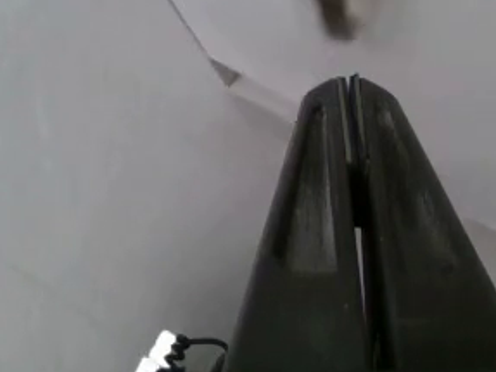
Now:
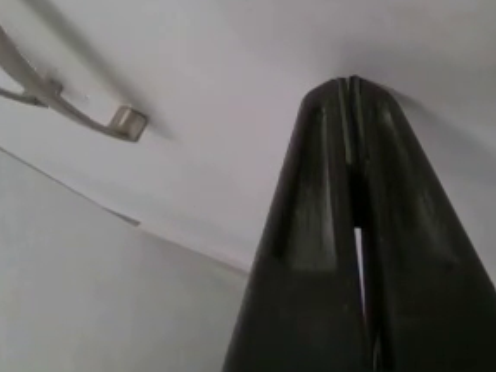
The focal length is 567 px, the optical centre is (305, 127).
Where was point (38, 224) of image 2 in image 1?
[140, 73]
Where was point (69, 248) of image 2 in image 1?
[167, 98]
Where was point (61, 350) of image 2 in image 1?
[155, 183]
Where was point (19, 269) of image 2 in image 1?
[121, 110]
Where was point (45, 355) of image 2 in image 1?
[141, 186]
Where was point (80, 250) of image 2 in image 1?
[177, 100]
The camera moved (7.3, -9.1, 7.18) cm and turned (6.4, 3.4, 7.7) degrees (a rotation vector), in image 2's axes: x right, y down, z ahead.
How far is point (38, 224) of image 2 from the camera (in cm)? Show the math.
Same point in image 1: (140, 73)
Lens distortion: small
Without the rotation = (140, 73) rotated by (-6.4, -3.4, -7.7) degrees = (102, 161)
Disparity in x = 102 − 38 = 64 px
Pixels from centre = 102 − 305 = -203 px
Depth = (focal length × move right − pixels from centre × move ahead) ÷ disparity = (567 × 7.3 − (-203) × 7.18) ÷ 64 = (4139.1 − (-1457.54)) ÷ 64 = 5596.64 ÷ 64 = 87.4 cm
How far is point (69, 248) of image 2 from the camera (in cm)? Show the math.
Same point in image 1: (167, 98)
Lens distortion: small
Without the rotation = (167, 98) rotated by (-6.4, -3.4, -7.7) degrees = (132, 183)
Disparity in y = 183 − 248 = -65 px
Pixels from centre = 183 − 127 = 56 px
Depth = (focal length × move down − pixels from centre × move ahead) ÷ disparity = (567 × (-9.1) − 56 × 7.18) ÷ (-65) = (-5159.7 − 402.08) ÷ (-65) = -5561.78 ÷ (-65) = 85.6 cm
